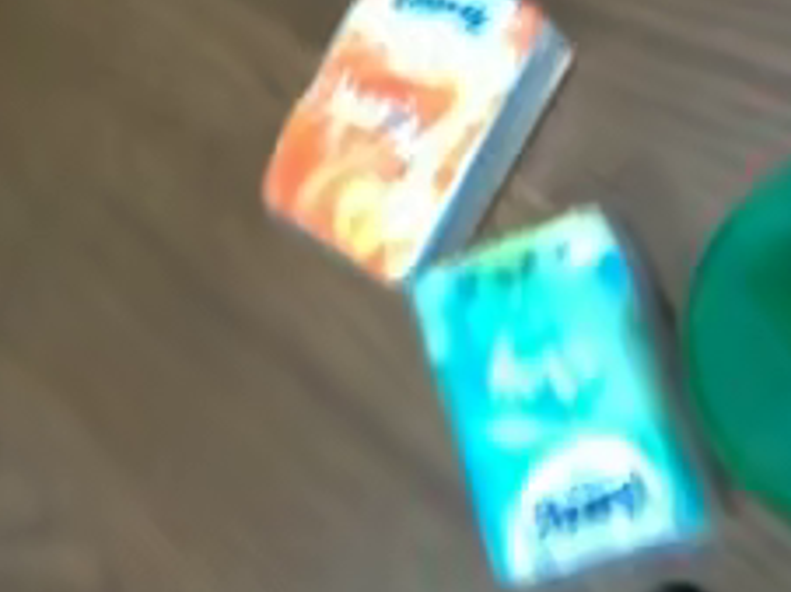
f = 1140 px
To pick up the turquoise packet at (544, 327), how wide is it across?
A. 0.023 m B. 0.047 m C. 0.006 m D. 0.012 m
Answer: B
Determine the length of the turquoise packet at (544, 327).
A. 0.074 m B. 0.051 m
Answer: A
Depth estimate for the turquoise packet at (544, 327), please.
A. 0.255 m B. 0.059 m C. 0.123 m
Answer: A
